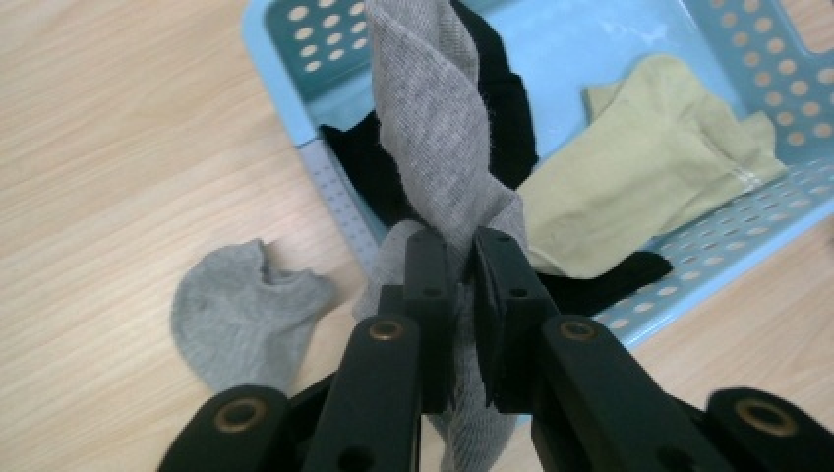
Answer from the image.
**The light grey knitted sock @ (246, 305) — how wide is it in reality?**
7.5 cm

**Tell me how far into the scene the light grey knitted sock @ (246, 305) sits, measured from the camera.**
22.3 cm

